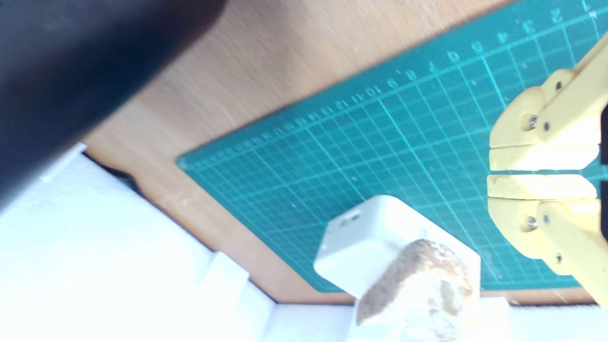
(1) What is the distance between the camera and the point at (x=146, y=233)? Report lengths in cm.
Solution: 52 centimeters
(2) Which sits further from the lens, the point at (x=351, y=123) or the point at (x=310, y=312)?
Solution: the point at (x=310, y=312)
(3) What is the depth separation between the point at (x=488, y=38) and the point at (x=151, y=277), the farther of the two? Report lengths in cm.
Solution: 31 centimeters
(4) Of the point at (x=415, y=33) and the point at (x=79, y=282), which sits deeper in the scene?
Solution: the point at (x=79, y=282)
